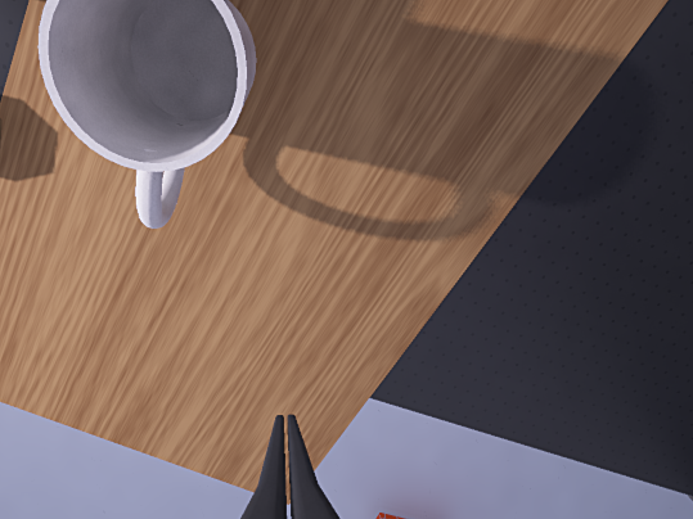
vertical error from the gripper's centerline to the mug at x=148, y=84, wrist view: Up 8.3 centimetres
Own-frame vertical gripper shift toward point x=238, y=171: Up
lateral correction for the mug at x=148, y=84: Left
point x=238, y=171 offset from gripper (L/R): Left 2.3 centimetres
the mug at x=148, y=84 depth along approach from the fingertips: 17.3 centimetres
